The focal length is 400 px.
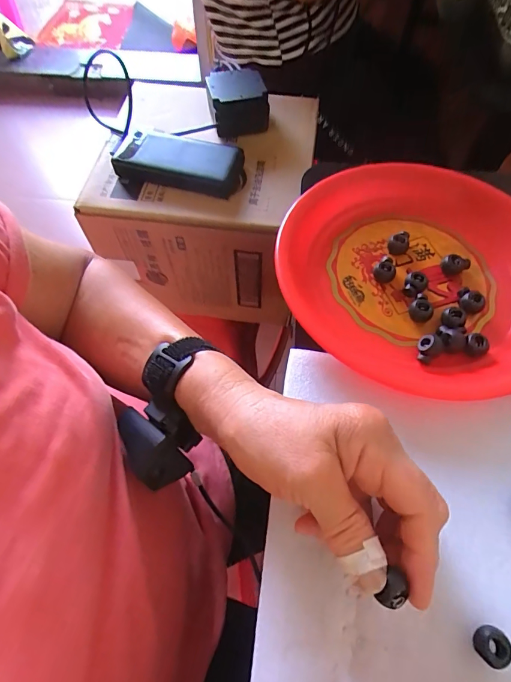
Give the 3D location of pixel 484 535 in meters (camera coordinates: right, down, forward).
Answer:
(0.139, 0.118, 0.240)

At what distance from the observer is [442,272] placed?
33.3cm

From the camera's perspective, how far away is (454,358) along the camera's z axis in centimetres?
29.2

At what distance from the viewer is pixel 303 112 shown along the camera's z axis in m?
0.549

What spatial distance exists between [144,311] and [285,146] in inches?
13.19

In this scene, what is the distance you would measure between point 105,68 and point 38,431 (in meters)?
1.618

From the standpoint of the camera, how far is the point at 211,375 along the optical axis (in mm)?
248

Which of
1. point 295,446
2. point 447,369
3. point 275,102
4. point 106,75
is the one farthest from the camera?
point 106,75

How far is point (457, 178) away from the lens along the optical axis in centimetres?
35.7

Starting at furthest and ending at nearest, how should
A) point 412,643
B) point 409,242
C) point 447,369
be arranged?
point 409,242 > point 447,369 > point 412,643

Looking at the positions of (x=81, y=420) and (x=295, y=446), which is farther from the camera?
(x=81, y=420)

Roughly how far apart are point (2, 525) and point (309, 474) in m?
0.144

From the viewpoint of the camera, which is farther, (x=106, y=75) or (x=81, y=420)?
(x=106, y=75)

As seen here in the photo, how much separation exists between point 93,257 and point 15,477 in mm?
217

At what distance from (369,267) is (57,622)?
12.11 inches

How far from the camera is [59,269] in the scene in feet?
1.054

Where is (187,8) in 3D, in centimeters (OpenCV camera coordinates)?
(-25.4, -124.6, 146.4)

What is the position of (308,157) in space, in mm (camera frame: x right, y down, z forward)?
(68, -233, 499)

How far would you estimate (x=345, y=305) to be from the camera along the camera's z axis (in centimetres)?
32.0

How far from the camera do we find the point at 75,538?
0.215 m

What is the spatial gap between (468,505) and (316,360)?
0.132 m

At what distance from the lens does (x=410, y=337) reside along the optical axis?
30.4 centimetres
